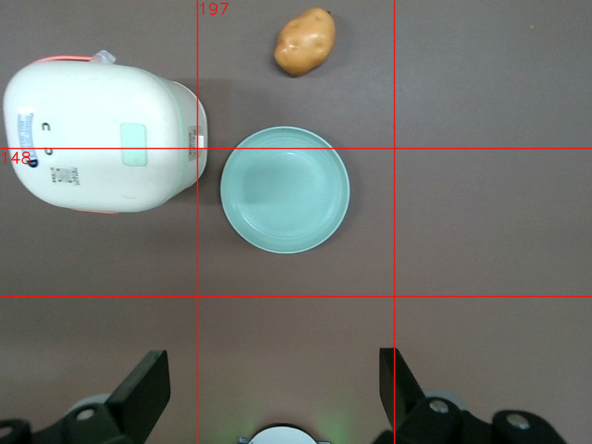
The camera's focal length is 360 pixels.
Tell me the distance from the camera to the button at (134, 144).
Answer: 374 mm.
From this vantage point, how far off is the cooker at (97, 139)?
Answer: 373 mm.
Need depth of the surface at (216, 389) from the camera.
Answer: 678 mm.
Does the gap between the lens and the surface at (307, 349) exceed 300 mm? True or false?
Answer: True.
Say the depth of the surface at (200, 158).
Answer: 494 mm.
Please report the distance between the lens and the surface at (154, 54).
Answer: 524 mm.
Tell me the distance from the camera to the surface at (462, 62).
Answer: 517 mm.
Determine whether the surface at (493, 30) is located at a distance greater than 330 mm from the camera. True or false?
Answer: True.
